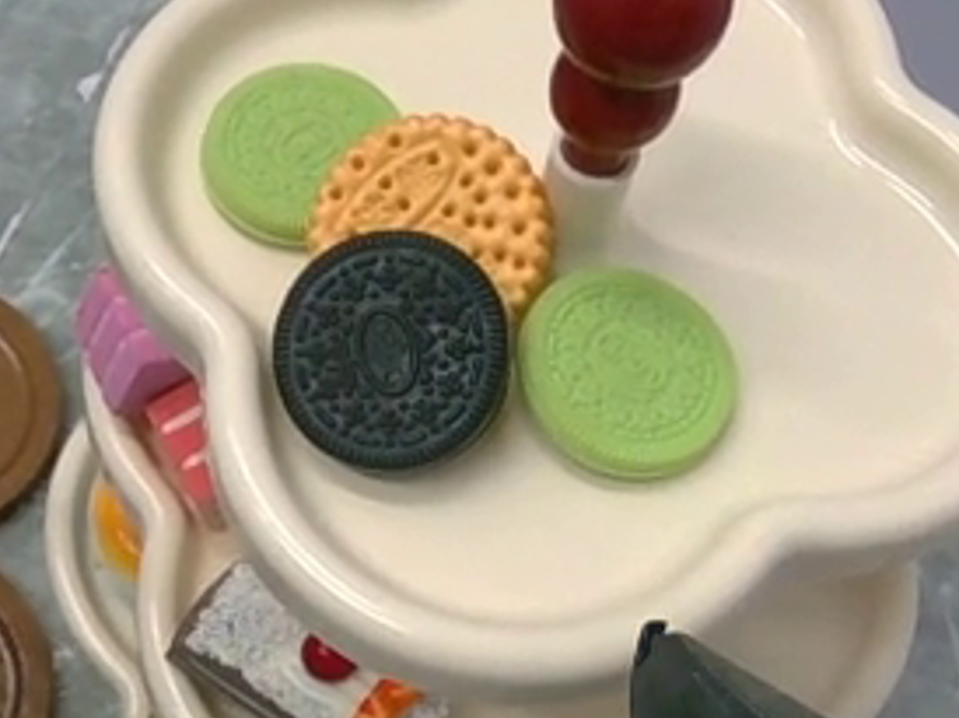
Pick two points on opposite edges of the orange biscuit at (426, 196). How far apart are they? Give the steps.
Actual size ≈ 4.5 cm
Edge pixels: (337, 168), (554, 236)
Apparent size = √((554 − 337)² + (236 − 168)²) = 227 px
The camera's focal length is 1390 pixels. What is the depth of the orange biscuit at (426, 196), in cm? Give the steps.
Depth = focal length × actual size ÷ apparent size = 1390 × 4.5 ÷ 227 = 27.6 cm
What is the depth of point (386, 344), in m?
0.259
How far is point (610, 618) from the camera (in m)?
0.251
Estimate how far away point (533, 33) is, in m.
0.313
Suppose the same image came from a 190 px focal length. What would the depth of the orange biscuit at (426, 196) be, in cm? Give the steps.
Depth = focal length × actual size ÷ apparent size = 190 × 4.5 ÷ 227 = 3.8 cm
